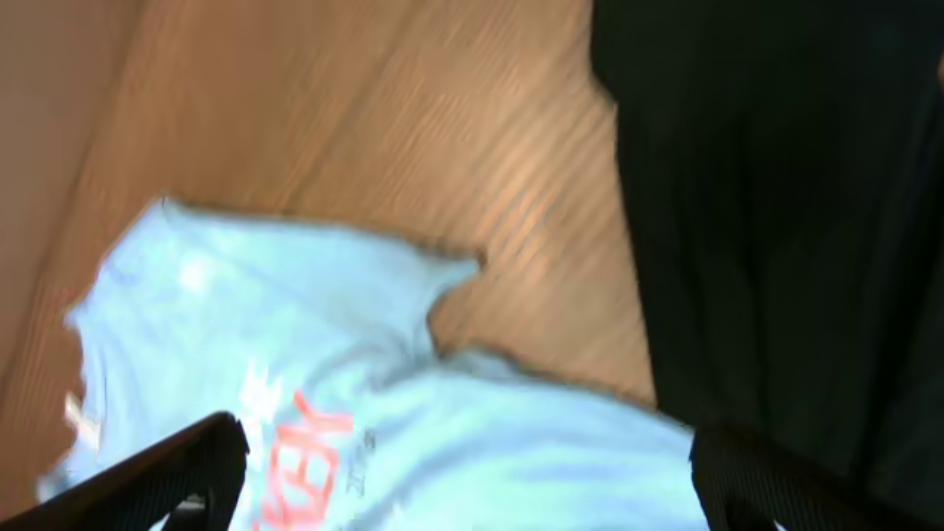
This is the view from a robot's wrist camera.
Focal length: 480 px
**Give the along-axis distance from the fingertip plane to the black garment at pixel [767, 192]. Tell me briefly.**
Roughly 15.5 cm.

**How should I move, left or right, to get my gripper in line with the black garment at pixel [767, 192]? Answer in a sentence.**
For the black garment at pixel [767, 192], it's right.

